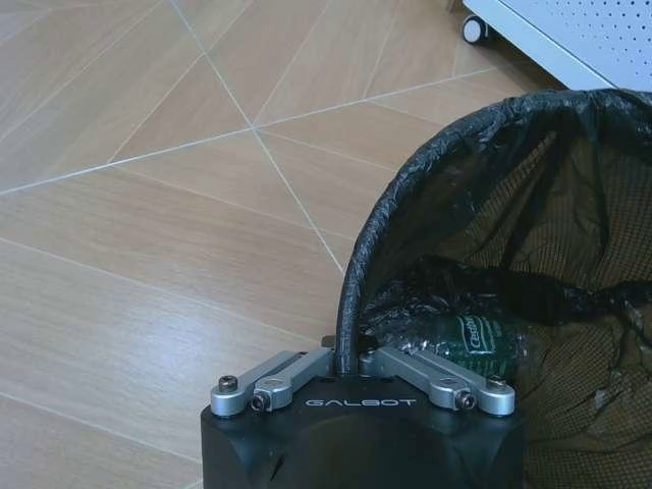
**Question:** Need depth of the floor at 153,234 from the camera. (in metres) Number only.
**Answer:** 0.482

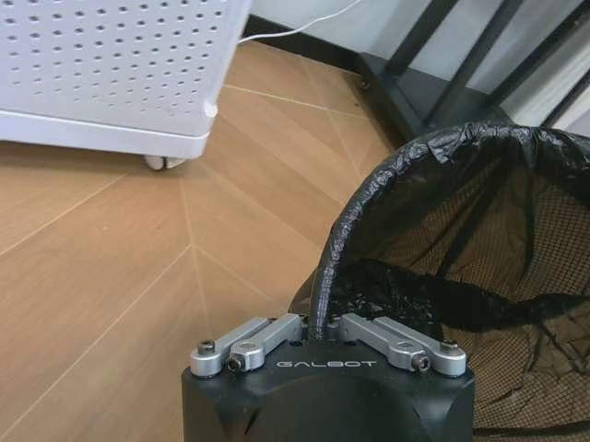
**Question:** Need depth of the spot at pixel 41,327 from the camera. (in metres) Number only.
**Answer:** 0.368

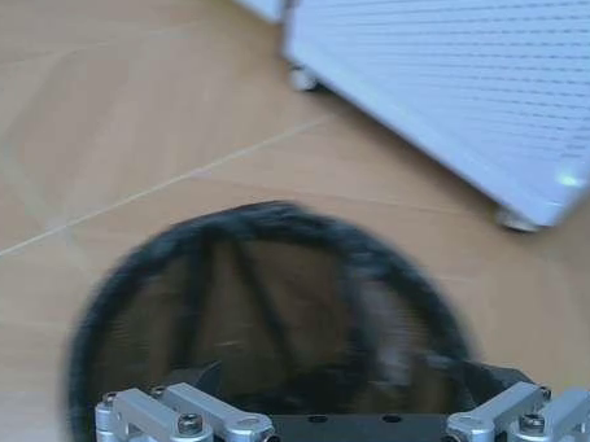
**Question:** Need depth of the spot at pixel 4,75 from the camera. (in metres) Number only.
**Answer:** 0.905

